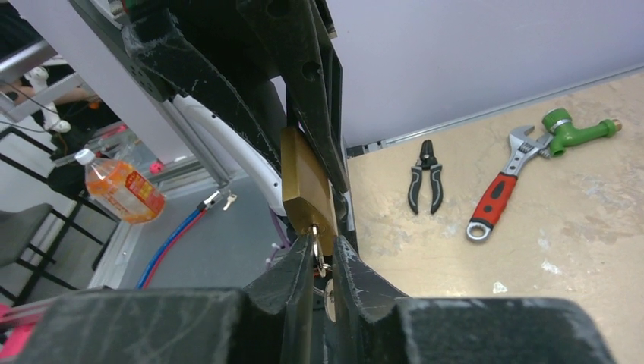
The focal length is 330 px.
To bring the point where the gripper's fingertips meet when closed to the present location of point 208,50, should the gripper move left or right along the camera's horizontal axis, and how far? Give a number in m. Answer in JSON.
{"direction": "left", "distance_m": 0.044}

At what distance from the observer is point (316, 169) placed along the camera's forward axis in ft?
0.546

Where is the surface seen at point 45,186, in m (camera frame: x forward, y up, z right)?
(2.308, -0.003, -2.006)

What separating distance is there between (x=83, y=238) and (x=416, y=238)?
8.808 ft

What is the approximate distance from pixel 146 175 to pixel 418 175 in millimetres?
844

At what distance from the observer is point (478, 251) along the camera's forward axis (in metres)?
0.470

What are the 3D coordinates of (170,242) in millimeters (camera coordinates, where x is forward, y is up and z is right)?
(693, -118, -333)

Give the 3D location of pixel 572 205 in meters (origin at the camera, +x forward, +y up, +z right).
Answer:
(0.467, -0.028, 0.349)

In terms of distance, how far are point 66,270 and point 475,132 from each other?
2657mm

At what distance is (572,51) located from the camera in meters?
0.627

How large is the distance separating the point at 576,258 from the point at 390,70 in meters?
0.437

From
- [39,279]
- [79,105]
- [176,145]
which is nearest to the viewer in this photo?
[176,145]

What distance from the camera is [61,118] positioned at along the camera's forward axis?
1.292m

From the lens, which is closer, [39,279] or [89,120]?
[89,120]

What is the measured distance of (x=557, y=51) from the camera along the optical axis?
2.055ft

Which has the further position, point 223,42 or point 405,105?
point 405,105

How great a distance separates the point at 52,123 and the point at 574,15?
1.708 metres

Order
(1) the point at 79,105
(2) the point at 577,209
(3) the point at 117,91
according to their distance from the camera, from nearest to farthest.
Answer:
1. (2) the point at 577,209
2. (3) the point at 117,91
3. (1) the point at 79,105

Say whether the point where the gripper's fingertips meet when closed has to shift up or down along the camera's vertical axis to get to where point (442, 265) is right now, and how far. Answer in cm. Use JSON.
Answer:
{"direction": "down", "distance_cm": 8.8}

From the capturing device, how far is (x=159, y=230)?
0.742 metres

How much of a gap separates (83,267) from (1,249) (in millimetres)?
452

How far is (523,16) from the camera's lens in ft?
1.904

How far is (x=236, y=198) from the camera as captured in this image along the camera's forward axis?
730 mm

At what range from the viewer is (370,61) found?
0.629 m

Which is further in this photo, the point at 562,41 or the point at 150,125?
the point at 150,125

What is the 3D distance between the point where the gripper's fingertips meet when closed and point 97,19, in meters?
0.352

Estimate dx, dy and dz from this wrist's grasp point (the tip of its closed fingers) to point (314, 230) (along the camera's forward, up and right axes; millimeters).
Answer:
(2, 6, -5)
